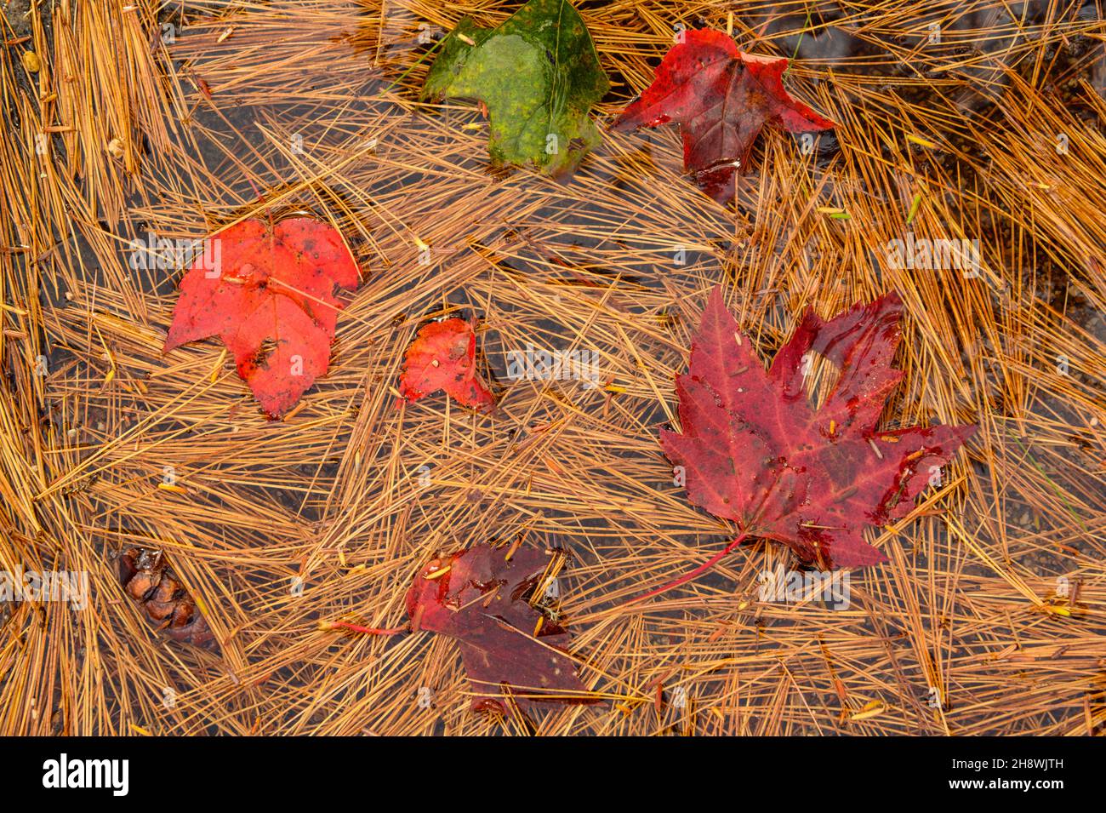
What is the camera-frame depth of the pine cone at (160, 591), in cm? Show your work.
Opposite edges: (130, 548), (195, 645)
Actual span parallel to the image plane: about 3.6 cm
Span in pixels = sqrt((195 - 130)^2 + (645 - 548)^2) = 117 px
Focal length: about 2280 px
Depth = focal length * actual span / span in pixels = 2280 * 3.6 / 117 = 70.2 cm
